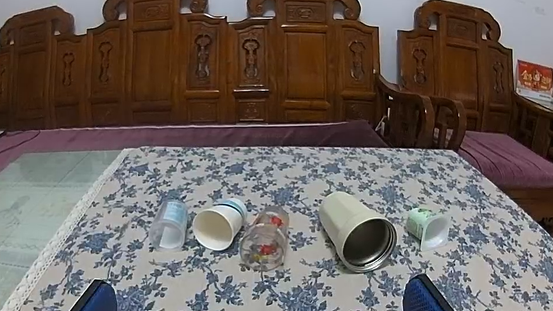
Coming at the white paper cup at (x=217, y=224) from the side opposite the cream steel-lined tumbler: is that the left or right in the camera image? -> Left
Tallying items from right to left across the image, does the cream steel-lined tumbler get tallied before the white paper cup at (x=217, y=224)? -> Yes
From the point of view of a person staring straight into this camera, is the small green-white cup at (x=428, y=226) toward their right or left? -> Left
